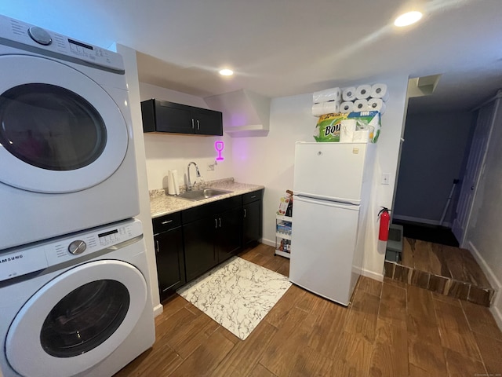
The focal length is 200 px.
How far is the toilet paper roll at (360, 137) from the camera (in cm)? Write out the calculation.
Endpoints: (353, 136), (370, 136)
Actual size ≈ 15.0 cm
Apparent size = 370 - 353 = 17 px
Depth = focal length × actual size / apparent size = 200 × 15.0 / 17 = 176.5 cm
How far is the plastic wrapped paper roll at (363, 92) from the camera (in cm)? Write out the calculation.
Endpoints: (355, 91), (370, 91)
Actual size ≈ 14.6 cm
Apparent size = 370 - 355 = 15 px
Depth = focal length × actual size / apparent size = 200 × 14.6 / 15 = 194.7 cm
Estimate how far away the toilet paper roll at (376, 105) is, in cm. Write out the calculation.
Endpoints: (367, 105), (385, 105)
Actual size ≈ 17.4 cm
Apparent size = 385 - 367 = 18 px
Depth = focal length × actual size / apparent size = 200 × 17.4 / 18 = 193.3 cm
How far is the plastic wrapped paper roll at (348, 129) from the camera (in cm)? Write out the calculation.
Endpoints: (347, 119), (347, 142)
Actual size ≈ 21.3 cm
Apparent size = 142 - 119 = 23 px
Depth = focal length × actual size / apparent size = 200 × 21.3 / 23 = 185.2 cm
